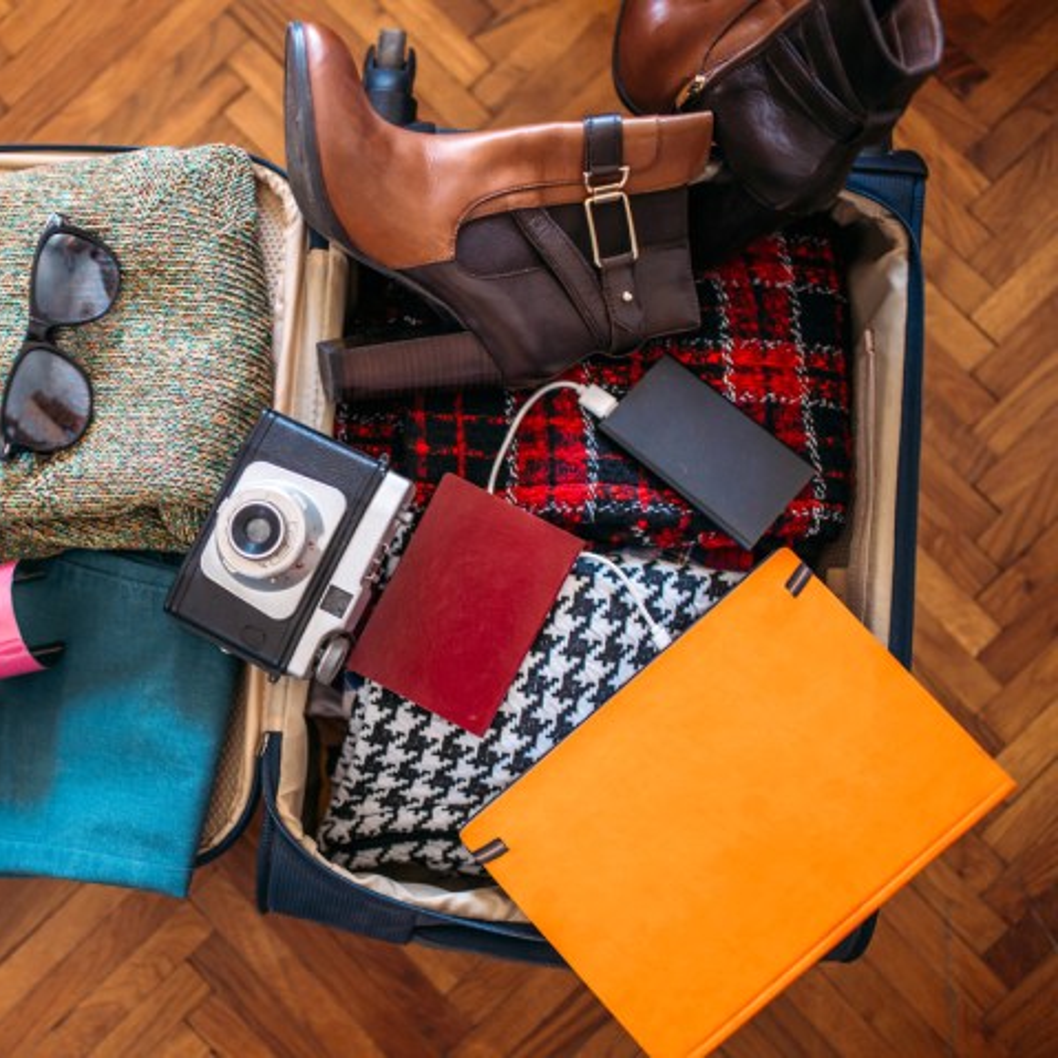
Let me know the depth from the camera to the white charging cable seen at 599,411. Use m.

0.843 metres

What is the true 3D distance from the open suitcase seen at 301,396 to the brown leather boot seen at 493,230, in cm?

15.1 centimetres

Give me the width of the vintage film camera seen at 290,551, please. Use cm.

12.6 centimetres

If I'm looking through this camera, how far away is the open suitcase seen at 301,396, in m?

0.857 metres

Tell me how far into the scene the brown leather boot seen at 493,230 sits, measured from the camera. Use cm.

80.1 centimetres

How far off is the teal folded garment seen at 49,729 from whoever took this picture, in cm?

82.5 centimetres

